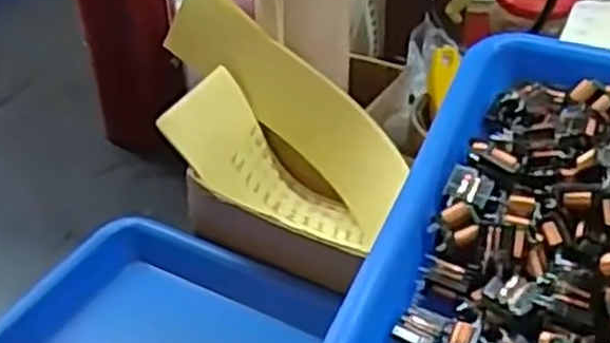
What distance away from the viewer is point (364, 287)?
348mm

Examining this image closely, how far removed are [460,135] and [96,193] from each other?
0.379 meters

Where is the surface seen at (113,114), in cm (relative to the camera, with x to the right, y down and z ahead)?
(-16.9, -5.0, 70.8)

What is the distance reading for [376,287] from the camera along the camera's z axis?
1.145 ft

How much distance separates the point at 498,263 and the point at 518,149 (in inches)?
2.92

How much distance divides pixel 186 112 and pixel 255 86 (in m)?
0.067

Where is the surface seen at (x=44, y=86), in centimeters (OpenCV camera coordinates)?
(-26.1, -8.5, 79.8)

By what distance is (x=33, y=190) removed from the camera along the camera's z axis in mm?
693

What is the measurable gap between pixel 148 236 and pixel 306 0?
20.7cm

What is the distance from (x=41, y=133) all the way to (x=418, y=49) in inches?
13.69

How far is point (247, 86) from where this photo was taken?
61.3 cm

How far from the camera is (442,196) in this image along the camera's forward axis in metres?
0.384

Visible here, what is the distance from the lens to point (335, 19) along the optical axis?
590 millimetres

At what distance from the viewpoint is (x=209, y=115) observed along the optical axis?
0.576 m

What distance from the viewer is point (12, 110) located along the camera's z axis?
0.763 m

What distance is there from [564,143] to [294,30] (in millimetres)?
253

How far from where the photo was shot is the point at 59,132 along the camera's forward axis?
738mm

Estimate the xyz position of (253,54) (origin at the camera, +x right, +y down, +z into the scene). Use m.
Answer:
(-0.038, -0.086, 0.601)
